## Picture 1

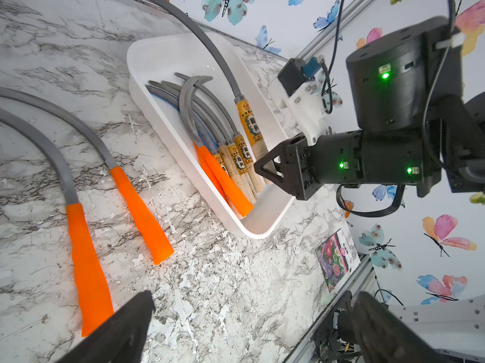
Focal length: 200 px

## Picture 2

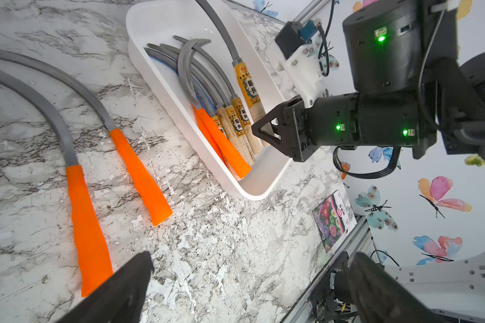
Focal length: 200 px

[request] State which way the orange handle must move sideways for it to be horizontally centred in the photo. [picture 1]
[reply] right
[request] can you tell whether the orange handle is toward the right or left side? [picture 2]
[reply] left
